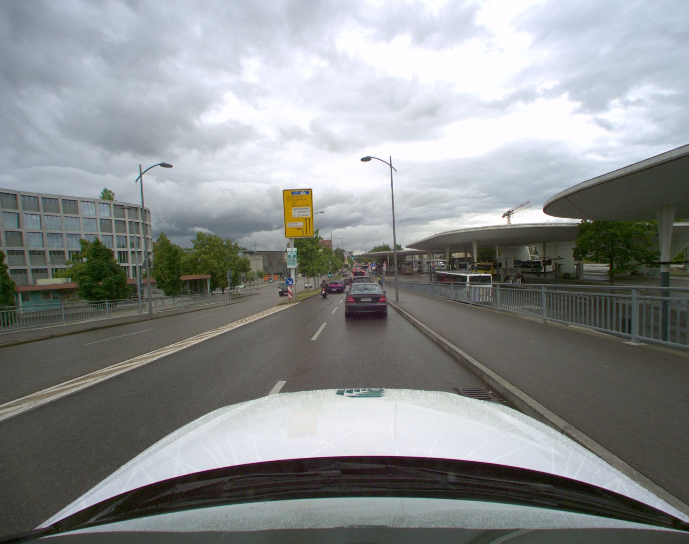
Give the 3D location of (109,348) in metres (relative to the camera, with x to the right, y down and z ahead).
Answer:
(-6.07, 1.98, 7.86)

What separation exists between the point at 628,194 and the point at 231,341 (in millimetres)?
16348

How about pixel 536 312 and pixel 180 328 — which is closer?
pixel 536 312

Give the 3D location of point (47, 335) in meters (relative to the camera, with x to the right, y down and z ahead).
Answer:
(-10.93, 2.34, 11.29)

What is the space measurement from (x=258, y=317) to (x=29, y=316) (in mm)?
9321

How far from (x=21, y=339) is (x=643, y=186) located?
23299mm

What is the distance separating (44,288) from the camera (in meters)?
33.3

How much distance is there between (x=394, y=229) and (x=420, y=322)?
9296 millimetres

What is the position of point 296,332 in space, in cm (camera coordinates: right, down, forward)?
(-141, 177, 879)

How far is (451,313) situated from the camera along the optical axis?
1023 centimetres

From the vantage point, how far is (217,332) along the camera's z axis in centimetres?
885

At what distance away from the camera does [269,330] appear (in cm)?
917

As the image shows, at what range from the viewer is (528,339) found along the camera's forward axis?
5.69 metres

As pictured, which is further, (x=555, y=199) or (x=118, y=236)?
(x=118, y=236)

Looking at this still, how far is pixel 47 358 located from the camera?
713 centimetres

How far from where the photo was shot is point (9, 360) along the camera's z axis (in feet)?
23.6

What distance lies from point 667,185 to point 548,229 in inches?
841

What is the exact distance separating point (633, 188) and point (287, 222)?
779 inches

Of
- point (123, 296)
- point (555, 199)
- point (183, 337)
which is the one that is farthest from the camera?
point (123, 296)

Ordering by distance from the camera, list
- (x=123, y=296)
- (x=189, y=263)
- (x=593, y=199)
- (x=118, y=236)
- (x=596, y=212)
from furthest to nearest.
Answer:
(x=118, y=236), (x=189, y=263), (x=123, y=296), (x=596, y=212), (x=593, y=199)

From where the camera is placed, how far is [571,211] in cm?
1715

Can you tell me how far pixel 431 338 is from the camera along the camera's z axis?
7100 millimetres

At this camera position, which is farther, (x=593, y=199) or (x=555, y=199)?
(x=555, y=199)
